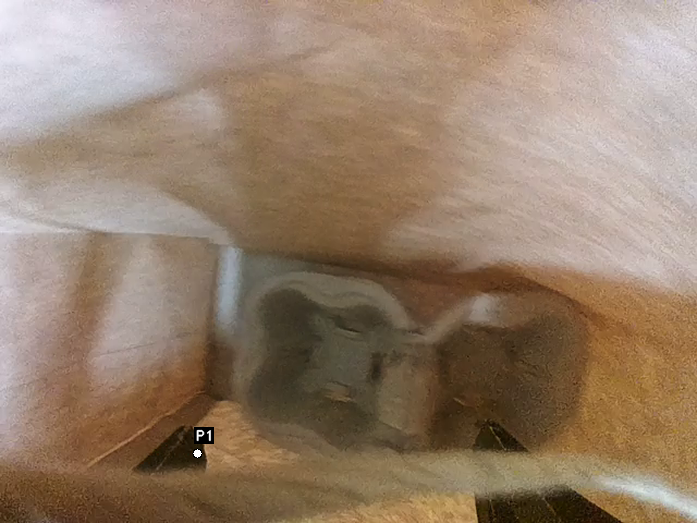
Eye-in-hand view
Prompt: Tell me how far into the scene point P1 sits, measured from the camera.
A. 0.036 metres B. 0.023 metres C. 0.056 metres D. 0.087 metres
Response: D

